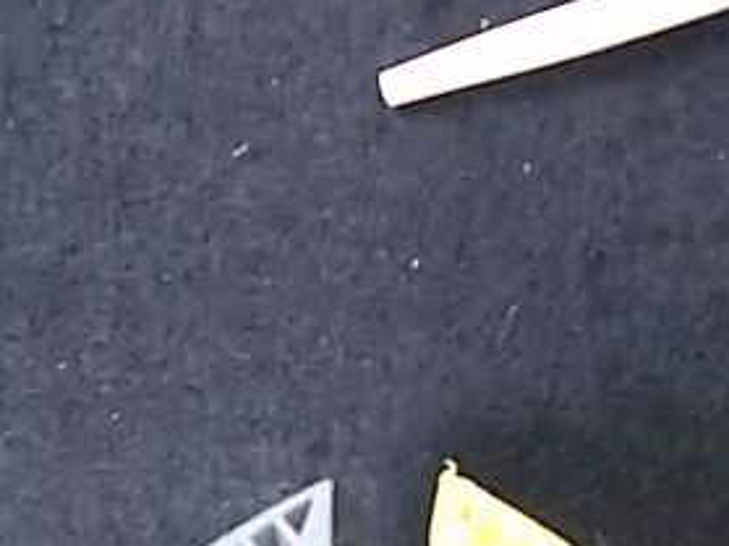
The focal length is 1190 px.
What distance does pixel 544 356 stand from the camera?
0.130 m

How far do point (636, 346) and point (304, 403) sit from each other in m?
0.038

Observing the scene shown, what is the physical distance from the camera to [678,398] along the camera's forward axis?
12.7 centimetres

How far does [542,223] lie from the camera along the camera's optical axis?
132 mm

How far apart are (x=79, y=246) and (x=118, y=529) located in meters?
0.034

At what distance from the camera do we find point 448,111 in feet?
0.444

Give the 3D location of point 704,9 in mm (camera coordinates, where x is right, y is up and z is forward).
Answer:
(36, 28, 127)

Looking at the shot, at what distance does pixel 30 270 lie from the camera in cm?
14.6

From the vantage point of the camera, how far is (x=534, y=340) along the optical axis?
0.131 meters

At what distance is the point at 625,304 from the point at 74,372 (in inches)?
2.58

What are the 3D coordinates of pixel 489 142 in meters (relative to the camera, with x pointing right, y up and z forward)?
(0.014, 0.015, 0.134)

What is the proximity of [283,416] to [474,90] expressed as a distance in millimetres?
43

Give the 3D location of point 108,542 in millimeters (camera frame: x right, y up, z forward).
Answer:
(-30, -32, 141)

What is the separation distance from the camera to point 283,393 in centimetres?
13.7

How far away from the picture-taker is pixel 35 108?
0.485 feet

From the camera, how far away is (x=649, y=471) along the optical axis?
0.416ft

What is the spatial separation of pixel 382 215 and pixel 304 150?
1.2 cm

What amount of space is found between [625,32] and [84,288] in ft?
0.228
